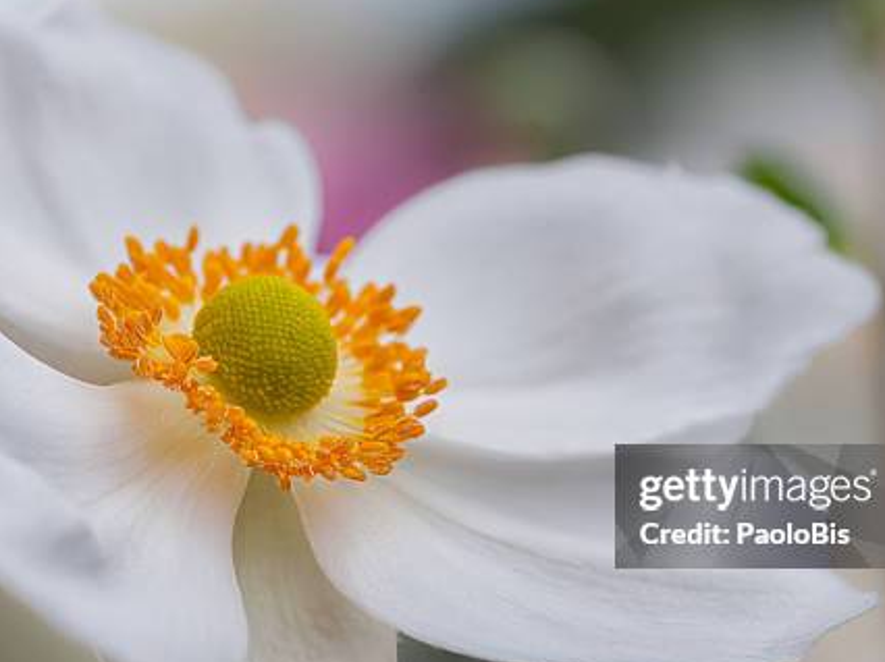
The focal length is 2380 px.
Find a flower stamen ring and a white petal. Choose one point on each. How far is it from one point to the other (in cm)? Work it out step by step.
Flower stamen ring: pixel (273, 351), depth ≈ 14.2 cm
White petal: pixel (549, 573), depth ≈ 13.7 cm
Difference across the image ≈ 2.1 cm
Depth difference = 14.2 - 13.7 = 0.5 cm
Distance = √(difference across the image² + depth difference²) = √(2.1² + 0.5²) = 2.2 cm
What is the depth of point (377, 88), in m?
0.269
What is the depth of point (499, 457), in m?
0.145
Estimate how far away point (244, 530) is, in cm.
13.7
